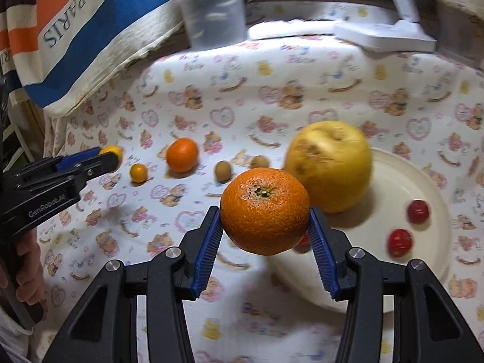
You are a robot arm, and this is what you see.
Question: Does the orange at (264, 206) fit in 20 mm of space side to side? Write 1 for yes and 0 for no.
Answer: 0

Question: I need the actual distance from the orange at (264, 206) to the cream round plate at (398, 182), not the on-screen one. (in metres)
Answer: 0.194 m

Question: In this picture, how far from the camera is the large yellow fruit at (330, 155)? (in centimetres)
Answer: 16.5 cm

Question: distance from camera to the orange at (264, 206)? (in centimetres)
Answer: 10.0 cm

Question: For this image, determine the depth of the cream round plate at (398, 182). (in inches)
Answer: 8.5 in

